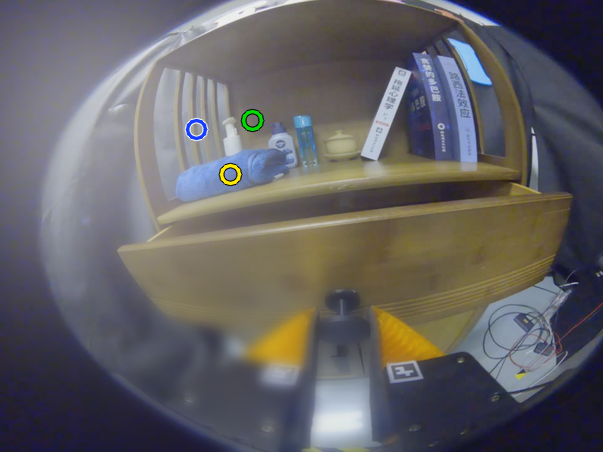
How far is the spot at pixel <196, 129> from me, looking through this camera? Depth: 13.9 inches.
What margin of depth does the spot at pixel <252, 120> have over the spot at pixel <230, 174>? That's about 9.0 inches.
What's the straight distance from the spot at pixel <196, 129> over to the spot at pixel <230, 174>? 8.7 inches
